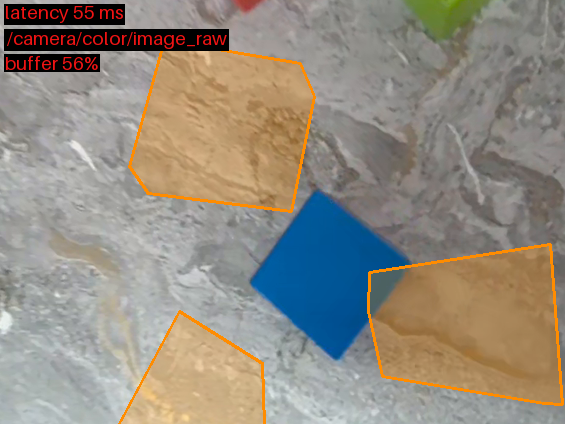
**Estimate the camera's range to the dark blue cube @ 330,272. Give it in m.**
around 0.149 metres

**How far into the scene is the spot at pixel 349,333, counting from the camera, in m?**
around 0.148 metres

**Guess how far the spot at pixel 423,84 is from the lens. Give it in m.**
around 0.174 metres

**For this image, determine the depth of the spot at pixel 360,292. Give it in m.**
around 0.147 metres

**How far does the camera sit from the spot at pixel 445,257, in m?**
around 0.172 metres

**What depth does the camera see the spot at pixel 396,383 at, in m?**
around 0.174 metres

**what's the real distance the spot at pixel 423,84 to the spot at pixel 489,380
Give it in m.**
around 0.081 metres

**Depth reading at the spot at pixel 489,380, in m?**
around 0.169 metres

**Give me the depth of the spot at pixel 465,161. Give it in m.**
around 0.171 metres

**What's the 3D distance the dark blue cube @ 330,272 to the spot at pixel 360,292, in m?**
around 0.009 metres

